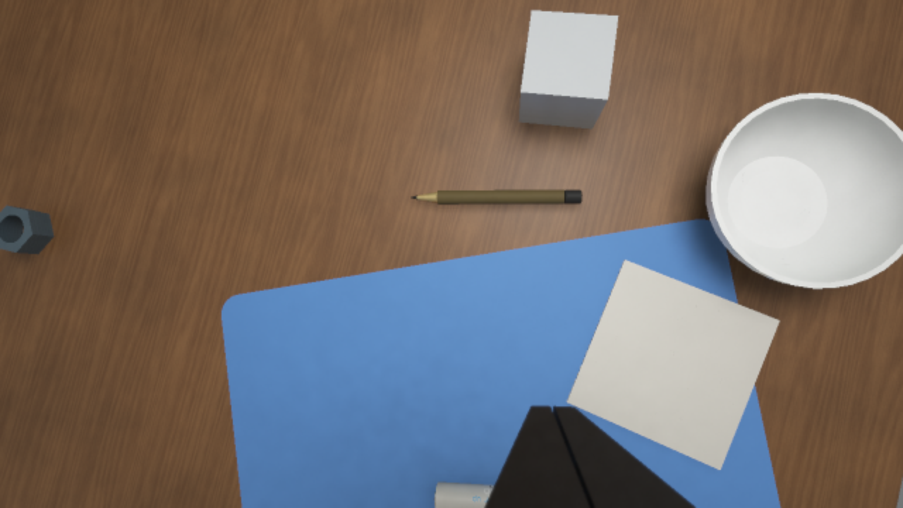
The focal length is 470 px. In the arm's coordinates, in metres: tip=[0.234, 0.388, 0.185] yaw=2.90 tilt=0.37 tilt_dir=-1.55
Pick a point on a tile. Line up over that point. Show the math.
Tile: at (673, 363)
Spot straight below the gripper: (519, 322)
Error right in the picture ≈ 0.096 m
Error up in the picture ≈ -0.023 m
Picture right, in the arm's axes = (cos(yaw), sin(yaw)) = (cos(2.90), sin(2.90)) = (-0.971, 0.239)
Picture up, in the arm's axes = (-sin(yaw), cos(yaw)) = (-0.239, -0.971)
Move = error right × picture right + error up × picture up = 0.096 × (-0.971, 0.239) + (-0.023) × (-0.239, -0.971) = (-0.088, 0.045) m
New position = tip + move = (0.234, 0.388) + (-0.088, 0.045) = (0.146, 0.433) m
Distance to move = √((-0.088)² + 0.045²) = 0.099 m
Lined up already (within 0.02 m)? 0.099 ≥ 0.02, so no
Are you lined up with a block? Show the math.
Block: at (567, 68)
Spot straight below the gripper: (519, 322)
Error right in the picture ≈ 0.026 m
Error up in the picture ≈ 0.151 m
Picture right, in the arm's axes = (cos(yaw), sin(yaw)) = (cos(2.90), sin(2.90)) = (-0.971, 0.239)
Picture up, in the arm's axes = (-sin(yaw), cos(yaw)) = (-0.239, -0.971)
Move = error right × picture right + error up × picture up = 0.026 × (-0.971, 0.239) + 0.151 × (-0.239, -0.971) = (-0.061, -0.140) m
New position = tip + move = (0.234, 0.388) + (-0.061, -0.140) = (0.173, 0.248) m
Distance to move = √((-0.061)² + (-0.140)²) = 0.153 m
Lined up (within 0.02 m)? 0.153 ≥ 0.02, so no
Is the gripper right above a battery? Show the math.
Battery: at (462, 496)
Spot straight below the gripper: (519, 322)
Error right in the picture ≈ -0.036 m
Error up in the picture ≈ -0.107 m
Picture right, in the arm's axes = (cos(yaw), sin(yaw)) = (cos(2.90), sin(2.90)) = (-0.971, 0.239)
Picture up, in the arm's axes = (-sin(yaw), cos(yaw)) = (-0.239, -0.971)
Move = error right × picture right + error up × picture up = -0.036 × (-0.971, 0.239) + (-0.107) × (-0.239, -0.971) = (0.061, 0.095) m
New position = tip + move = (0.234, 0.388) + (0.061, 0.095) = (0.295, 0.483) m
Distance to move = √(0.061² + 0.095²) = 0.113 m
Lined up (within 0.02 m)? 0.113 ≥ 0.02, so no
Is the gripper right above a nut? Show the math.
Nut: at (33, 233)
Spot straight below the gripper: (519, 322)
Error right in the picture ≈ -0.355 m
Error up in the picture ≈ 0.057 m
Picture right, in the arm's axes = (cos(yaw), sin(yaw)) = (cos(2.90), sin(2.90)) = (-0.971, 0.239)
Picture up, in the arm's axes = (-sin(yaw), cos(yaw)) = (-0.239, -0.971)
Move = error right × picture right + error up × picture up = -0.355 × (-0.971, 0.239) + 0.057 × (-0.239, -0.971) = (0.331, -0.140) m
New position = tip + move = (0.234, 0.388) + (0.331, -0.140) = (0.565, 0.248) m
Distance to move = √(0.331² + (-0.140)²) = 0.359 m
Lined up (within 0.02 m)? 0.359 ≥ 0.02, so no
